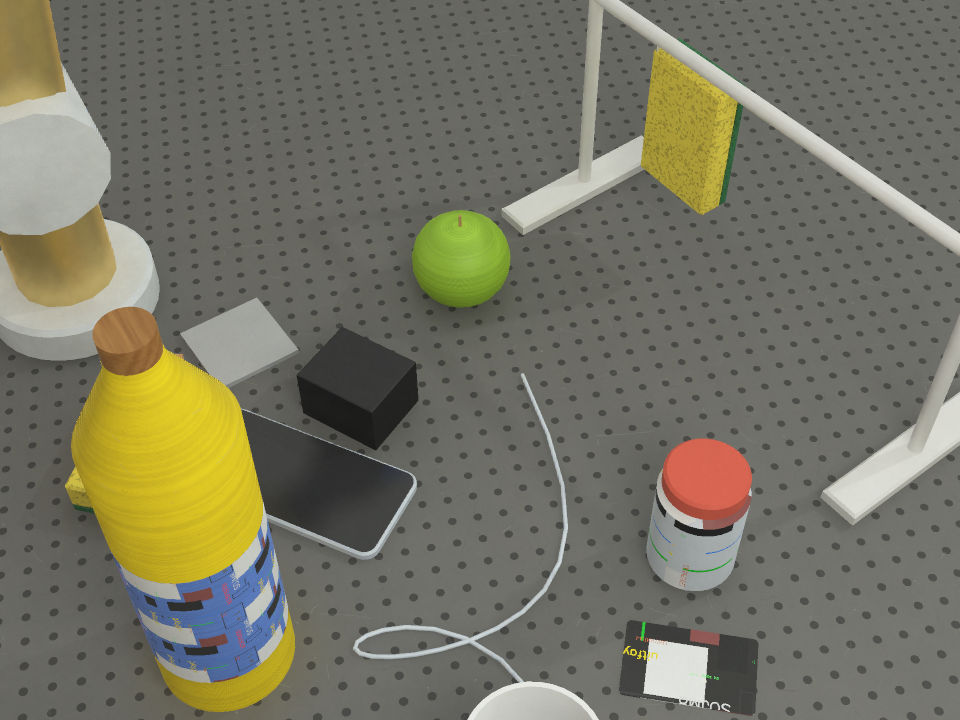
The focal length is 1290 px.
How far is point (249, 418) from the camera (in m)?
0.96
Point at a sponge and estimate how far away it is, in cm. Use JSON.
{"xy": [689, 132], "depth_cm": 96.8}
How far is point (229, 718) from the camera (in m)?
0.81
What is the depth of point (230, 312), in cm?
103.6
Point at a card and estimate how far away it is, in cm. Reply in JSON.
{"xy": [689, 667], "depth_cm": 83.2}
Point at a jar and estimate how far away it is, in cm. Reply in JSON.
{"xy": [699, 514], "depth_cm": 80.0}
